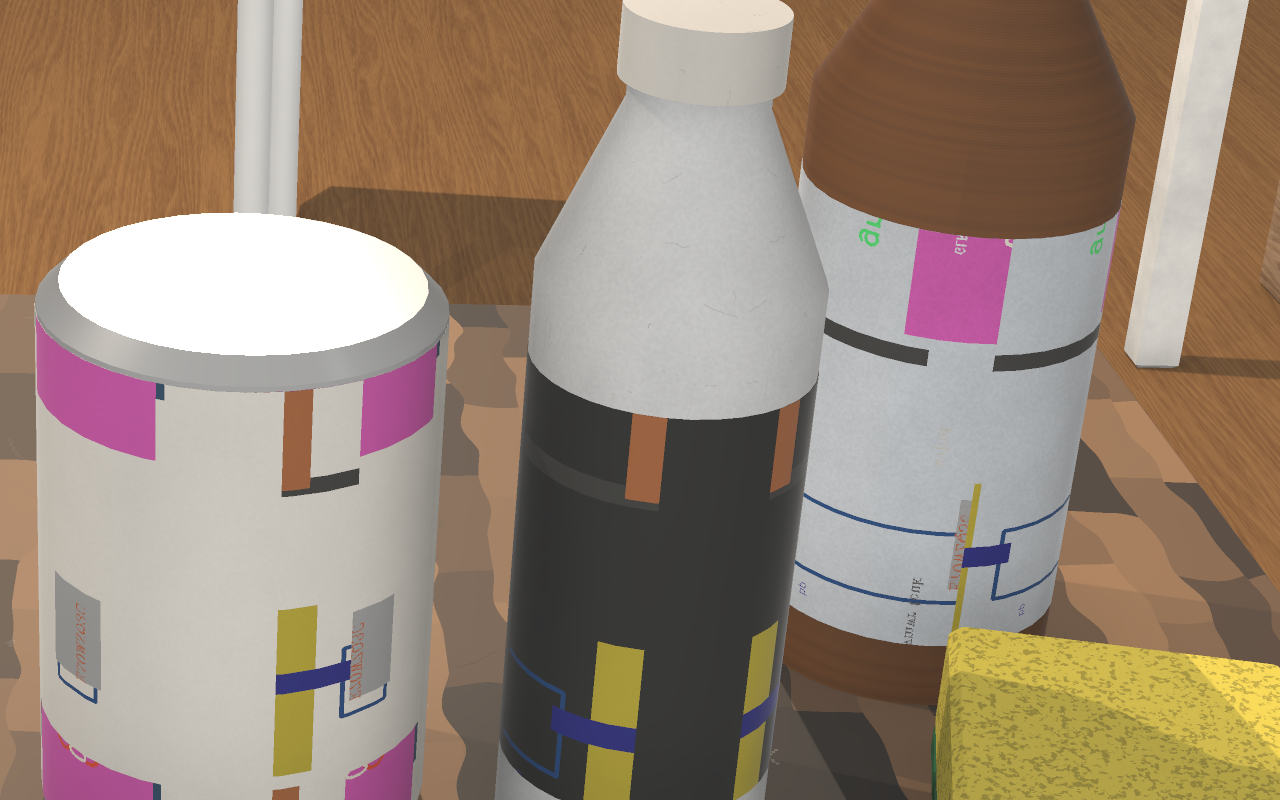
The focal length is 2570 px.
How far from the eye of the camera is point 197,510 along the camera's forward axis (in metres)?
0.441

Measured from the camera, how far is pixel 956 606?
0.552 metres

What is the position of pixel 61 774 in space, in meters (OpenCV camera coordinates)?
(-0.108, 0.070, 0.481)

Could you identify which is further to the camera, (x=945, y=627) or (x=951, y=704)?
(x=945, y=627)

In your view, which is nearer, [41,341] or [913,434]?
[41,341]

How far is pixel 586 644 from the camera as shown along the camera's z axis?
1.555ft

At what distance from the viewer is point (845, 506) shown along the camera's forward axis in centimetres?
54.7

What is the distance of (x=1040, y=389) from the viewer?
535 millimetres

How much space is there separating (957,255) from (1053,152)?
0.028m

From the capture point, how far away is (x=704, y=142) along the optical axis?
1.455 ft

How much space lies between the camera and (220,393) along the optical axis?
432mm

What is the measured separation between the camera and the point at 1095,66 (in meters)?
0.519

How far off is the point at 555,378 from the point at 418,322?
0.027 metres

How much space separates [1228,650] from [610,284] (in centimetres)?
21.9

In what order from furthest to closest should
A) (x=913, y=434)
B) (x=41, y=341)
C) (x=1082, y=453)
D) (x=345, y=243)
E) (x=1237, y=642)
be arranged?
(x=1082, y=453) → (x=1237, y=642) → (x=913, y=434) → (x=345, y=243) → (x=41, y=341)

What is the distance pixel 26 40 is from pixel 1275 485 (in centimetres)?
155.4

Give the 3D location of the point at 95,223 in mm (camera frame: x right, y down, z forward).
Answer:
(-526, -170, 2480)
